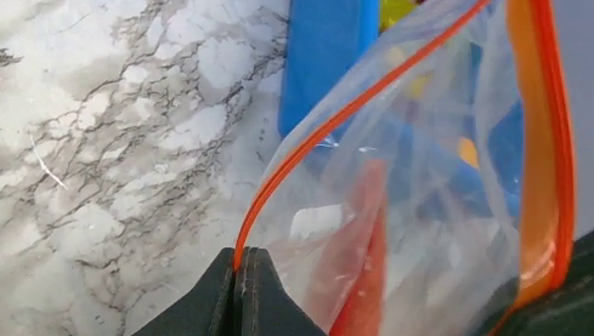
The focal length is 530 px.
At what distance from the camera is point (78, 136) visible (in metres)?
0.338

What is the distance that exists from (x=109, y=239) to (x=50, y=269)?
0.141 ft

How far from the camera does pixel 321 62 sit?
443 millimetres

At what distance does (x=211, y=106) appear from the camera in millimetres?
427

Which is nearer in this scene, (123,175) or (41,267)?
(41,267)

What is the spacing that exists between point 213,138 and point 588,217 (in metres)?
0.591

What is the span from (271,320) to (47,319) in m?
0.254

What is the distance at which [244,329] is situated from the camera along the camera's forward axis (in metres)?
0.087

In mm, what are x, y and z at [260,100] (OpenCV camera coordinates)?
(-33, -60, 469)

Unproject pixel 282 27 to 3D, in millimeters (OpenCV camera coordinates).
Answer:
(-15, -136, 516)

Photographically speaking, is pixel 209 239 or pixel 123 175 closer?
pixel 123 175

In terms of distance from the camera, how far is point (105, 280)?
12.78 inches

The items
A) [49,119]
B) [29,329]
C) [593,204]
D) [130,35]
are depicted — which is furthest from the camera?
[593,204]

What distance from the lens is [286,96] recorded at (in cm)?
48.1

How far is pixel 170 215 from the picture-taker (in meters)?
0.372

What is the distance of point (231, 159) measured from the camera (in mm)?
426

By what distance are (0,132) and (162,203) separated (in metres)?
0.114

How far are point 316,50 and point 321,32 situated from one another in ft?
0.052

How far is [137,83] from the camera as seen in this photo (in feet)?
1.252

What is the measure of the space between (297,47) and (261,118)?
0.079 meters

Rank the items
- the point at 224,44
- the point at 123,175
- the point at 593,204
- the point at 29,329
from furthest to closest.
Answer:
1. the point at 593,204
2. the point at 224,44
3. the point at 123,175
4. the point at 29,329

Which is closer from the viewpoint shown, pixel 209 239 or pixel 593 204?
pixel 209 239

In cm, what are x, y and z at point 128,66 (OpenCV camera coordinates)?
(-12.3, -7.4, 38.0)
